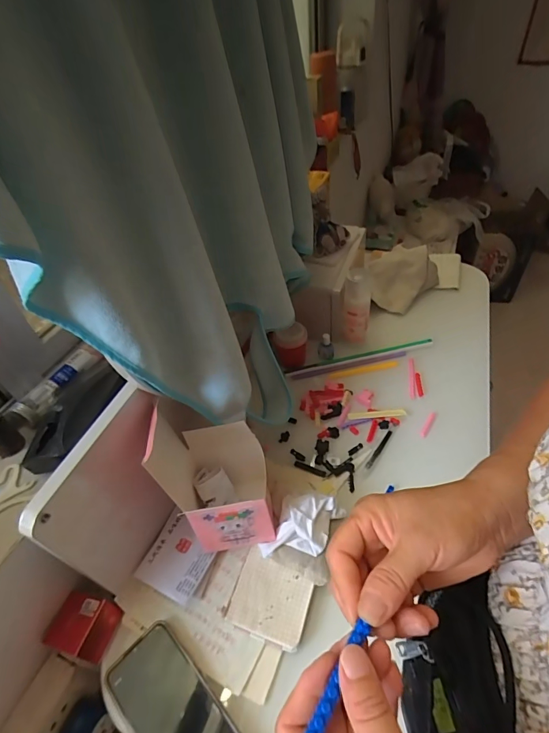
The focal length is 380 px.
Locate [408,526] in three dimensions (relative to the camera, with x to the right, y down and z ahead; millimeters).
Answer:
(83, 99, 239)

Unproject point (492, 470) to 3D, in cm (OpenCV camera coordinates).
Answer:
(15.2, 7.3, 26.8)

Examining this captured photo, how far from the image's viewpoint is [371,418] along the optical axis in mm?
612

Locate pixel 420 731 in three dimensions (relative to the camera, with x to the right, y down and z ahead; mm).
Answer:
(104, 260, 274)

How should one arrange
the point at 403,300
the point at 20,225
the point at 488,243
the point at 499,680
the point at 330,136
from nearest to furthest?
1. the point at 20,225
2. the point at 499,680
3. the point at 403,300
4. the point at 330,136
5. the point at 488,243

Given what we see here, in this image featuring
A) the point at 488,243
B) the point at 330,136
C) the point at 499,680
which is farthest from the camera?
the point at 488,243

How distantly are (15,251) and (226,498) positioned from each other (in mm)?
384

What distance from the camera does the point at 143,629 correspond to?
1.454 feet

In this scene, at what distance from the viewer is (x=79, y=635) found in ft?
1.371

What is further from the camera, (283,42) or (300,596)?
(300,596)

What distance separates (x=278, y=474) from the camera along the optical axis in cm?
55.7

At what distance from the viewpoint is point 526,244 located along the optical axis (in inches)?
68.78

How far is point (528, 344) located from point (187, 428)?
2210mm

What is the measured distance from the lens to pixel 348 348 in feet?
2.457

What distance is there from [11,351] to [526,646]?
54.2 cm

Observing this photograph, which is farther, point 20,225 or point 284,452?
point 284,452

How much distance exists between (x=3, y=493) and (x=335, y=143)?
1066mm

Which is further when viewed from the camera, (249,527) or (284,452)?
(284,452)

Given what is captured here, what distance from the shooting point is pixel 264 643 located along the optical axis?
42.2 cm

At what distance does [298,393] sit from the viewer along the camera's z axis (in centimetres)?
67.5

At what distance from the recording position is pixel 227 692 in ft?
1.289

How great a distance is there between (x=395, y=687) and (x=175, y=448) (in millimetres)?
349

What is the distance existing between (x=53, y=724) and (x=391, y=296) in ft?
2.696
